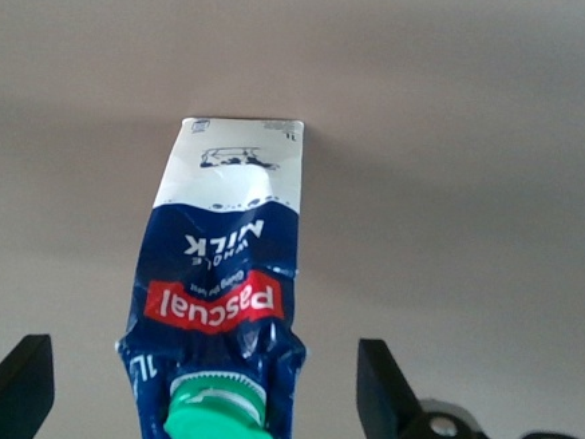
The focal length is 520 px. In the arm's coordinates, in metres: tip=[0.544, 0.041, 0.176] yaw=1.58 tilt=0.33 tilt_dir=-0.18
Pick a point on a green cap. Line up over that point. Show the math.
Green cap: pixel (216, 422)
Going straight down, the gripper lands at: (210, 351)
Offset right in the picture ≈ 0.003 m
Offset up in the picture ≈ -0.010 m
Picture right, in the arm's axes = (cos(yaw), sin(yaw)) = (cos(1.58), sin(1.58)) = (-0.009, 1.000)
Picture up, in the arm's axes = (-sin(yaw), cos(yaw)) = (-1.000, -0.009)
Move = offset right × picture right + offset up × picture up = 0.003 × (-0.009, 1.000) + (-0.010) × (-1.000, -0.009) = (0.010, 0.003) m
New position = tip + move = (0.544, 0.041) + (0.010, 0.003) = (0.554, 0.044) m
Distance to move = √(0.010² + 0.003²) = 0.010 m
Lined up before the move (within 0.02 m)? 0.010 < 0.02, so yes
